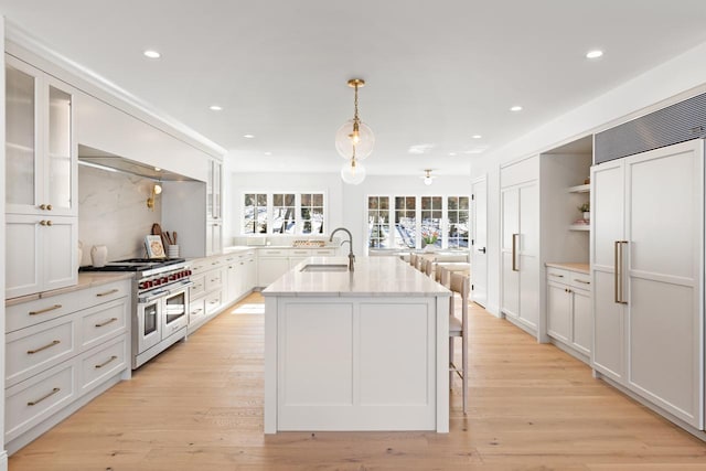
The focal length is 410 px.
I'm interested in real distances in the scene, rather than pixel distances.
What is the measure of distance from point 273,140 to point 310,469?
4263mm

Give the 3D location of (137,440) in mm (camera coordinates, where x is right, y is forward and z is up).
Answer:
(-1268, 2436, -1206)

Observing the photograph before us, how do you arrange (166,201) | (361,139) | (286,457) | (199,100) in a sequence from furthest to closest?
(166,201) > (199,100) > (361,139) > (286,457)

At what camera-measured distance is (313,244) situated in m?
8.09

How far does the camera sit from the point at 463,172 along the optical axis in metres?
8.60

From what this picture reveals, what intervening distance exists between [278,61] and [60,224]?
5.95 ft

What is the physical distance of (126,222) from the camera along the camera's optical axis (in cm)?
447

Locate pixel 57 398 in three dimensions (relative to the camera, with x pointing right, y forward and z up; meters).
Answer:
(-1.85, 2.59, -1.02)

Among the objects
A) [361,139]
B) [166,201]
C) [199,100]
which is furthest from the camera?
[166,201]

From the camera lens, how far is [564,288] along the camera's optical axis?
4.10 metres

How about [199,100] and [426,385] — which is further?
[199,100]

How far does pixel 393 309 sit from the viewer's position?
8.16 feet

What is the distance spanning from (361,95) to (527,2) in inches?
66.7

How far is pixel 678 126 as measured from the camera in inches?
103

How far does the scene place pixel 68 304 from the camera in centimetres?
270

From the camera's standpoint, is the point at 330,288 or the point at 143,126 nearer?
the point at 330,288

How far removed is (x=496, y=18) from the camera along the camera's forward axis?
225 cm

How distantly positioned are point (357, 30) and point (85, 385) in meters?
2.95

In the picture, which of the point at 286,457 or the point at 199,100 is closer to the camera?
the point at 286,457

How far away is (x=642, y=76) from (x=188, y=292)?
453cm

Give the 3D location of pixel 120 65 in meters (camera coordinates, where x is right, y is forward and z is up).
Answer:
(-1.63, 2.91, 1.19)

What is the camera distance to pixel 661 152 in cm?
271

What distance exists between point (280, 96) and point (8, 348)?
2610 millimetres
